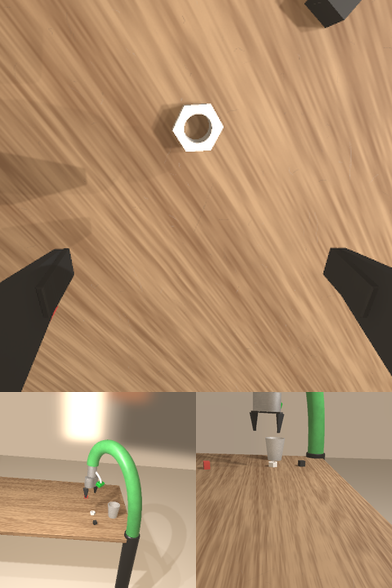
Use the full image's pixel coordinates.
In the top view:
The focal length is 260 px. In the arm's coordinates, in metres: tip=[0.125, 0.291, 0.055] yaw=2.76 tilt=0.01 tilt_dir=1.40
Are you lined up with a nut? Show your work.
Nut: at (213, 127)
Spot straight below the gripper: (183, 170)
Offset right in the image ≈ 0.021 m
Offset up in the image ≈ 0.036 m
Image right, in the arm's axes = (cos(yaw), sin(yaw)) = (cos(2.76), sin(2.76)) = (-0.928, 0.372)
Image up, in the arm's axes = (-sin(yaw), cos(yaw)) = (-0.372, -0.928)
Move = offset right * image right + offset up * image up = 0.021 * (-0.928, 0.372) + 0.036 * (-0.372, -0.928) = (-0.033, -0.026) m
Target = tip + move = (0.125, 0.291) + (-0.033, -0.026) = (0.092, 0.265) m
Distance to move = sqrt((-0.033)^2 + (-0.026)^2) = 0.042 m
Lined up (within 0.02 m)? 0.042 >= 0.02, so no
